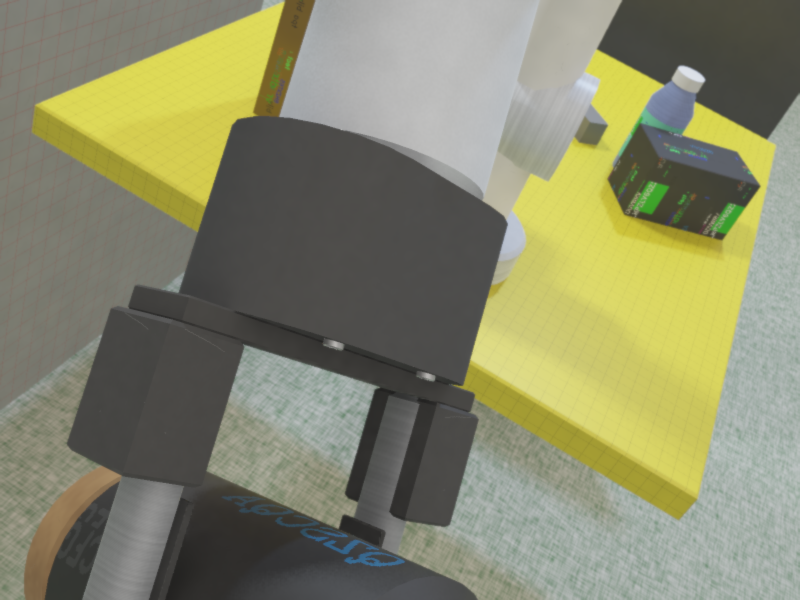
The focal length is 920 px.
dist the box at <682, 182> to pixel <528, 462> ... 924 mm
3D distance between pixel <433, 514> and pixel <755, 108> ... 1369 mm
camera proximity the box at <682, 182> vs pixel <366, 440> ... pixel <366, 440>
